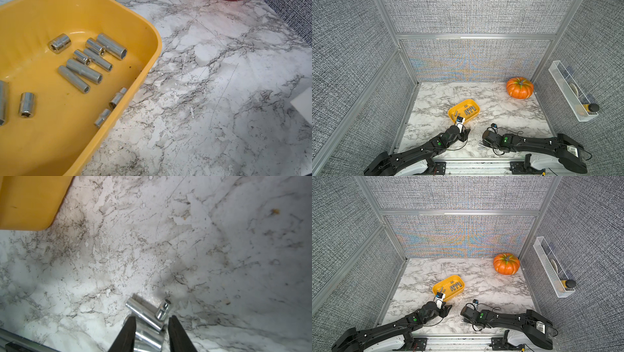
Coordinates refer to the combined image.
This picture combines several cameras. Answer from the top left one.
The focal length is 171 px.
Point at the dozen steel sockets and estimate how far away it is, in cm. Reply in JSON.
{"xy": [81, 68], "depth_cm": 22.2}
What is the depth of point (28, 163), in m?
0.168
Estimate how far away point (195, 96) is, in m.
0.272
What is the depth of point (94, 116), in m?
0.209
